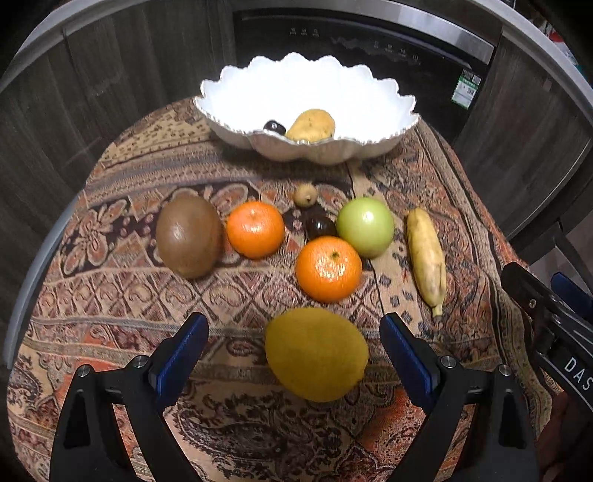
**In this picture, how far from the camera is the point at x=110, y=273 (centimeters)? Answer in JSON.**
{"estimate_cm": 17.1}

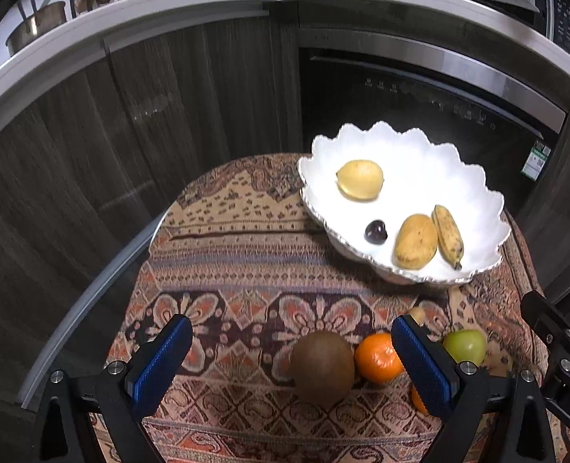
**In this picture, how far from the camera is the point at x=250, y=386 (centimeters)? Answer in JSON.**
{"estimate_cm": 19.0}

